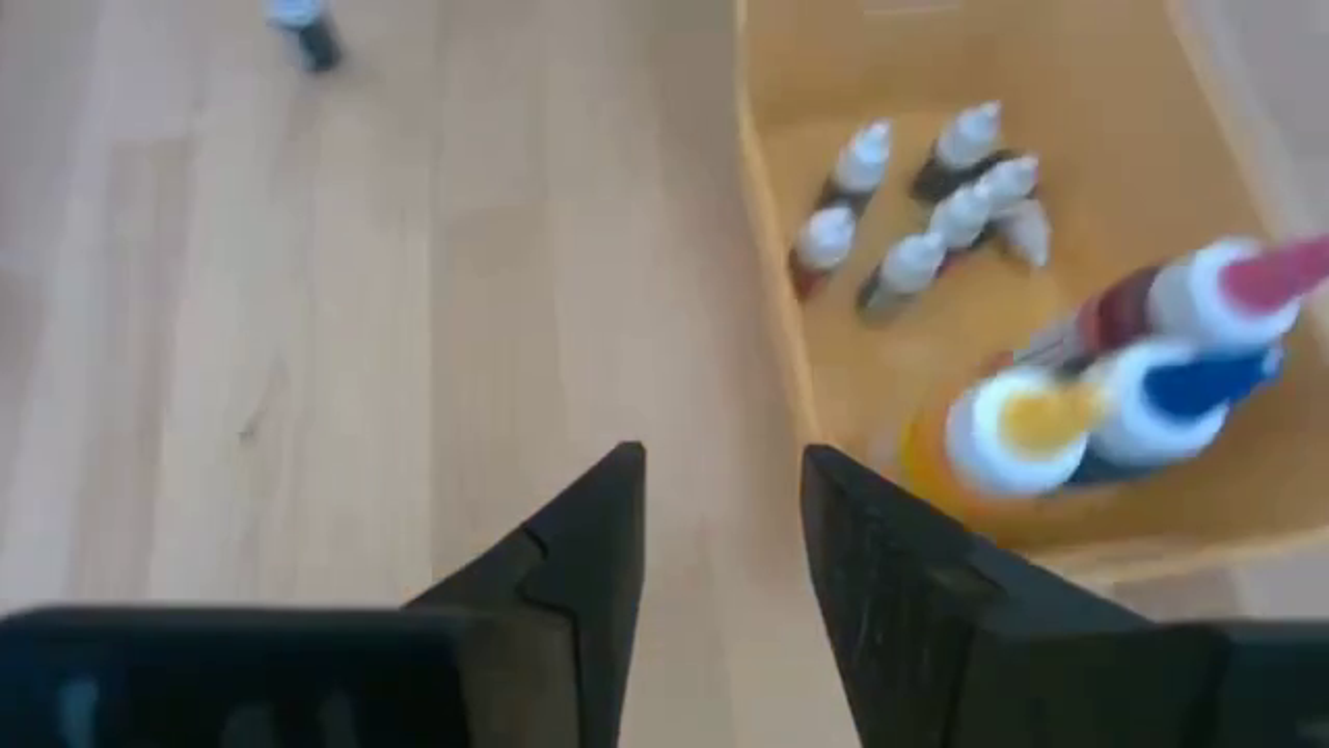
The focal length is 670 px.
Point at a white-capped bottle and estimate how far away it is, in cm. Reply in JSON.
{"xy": [902, 277], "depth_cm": 23.1}
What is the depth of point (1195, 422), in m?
0.146
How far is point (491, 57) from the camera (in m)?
0.289
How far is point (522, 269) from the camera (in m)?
0.258
